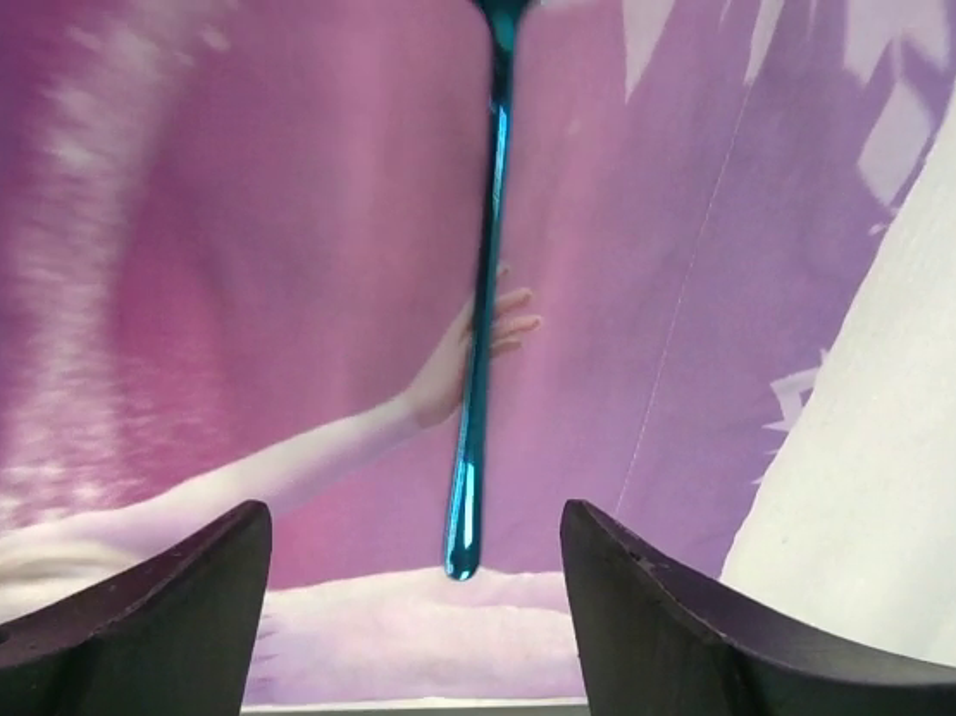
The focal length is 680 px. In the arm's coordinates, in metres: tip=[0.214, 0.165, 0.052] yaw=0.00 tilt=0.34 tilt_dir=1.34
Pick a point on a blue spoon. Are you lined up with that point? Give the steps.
Blue spoon: at (462, 517)
Where the gripper would land: (403, 418)
Gap right in the picture ≈ 0.018 m
Gap up in the picture ≈ -0.037 m
Picture right, in the arm's axes = (cos(yaw), sin(yaw)) = (cos(0.00), sin(0.00)) = (1.000, 0.000)
Picture up, in the arm's axes = (-sin(yaw), cos(yaw)) = (0.000, 1.000)
Move = gap right × picture right + gap up × picture up = 0.018 × (1.000, 0.000) + (-0.037) × (0.000, 1.000) = (0.018, -0.037) m
New position = tip + move = (0.214, 0.165) + (0.018, -0.037) = (0.232, 0.128) m
Length of the move = √(0.018² + (-0.037)²) = 0.041 m
Lined up (within 0.02 m)? 0.041 ≥ 0.02, so no
